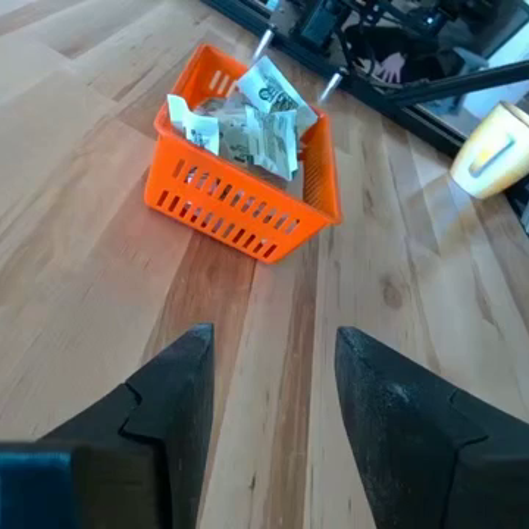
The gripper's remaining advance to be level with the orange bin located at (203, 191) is 0.16m.
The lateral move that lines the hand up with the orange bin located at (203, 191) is 0.03m to the left.
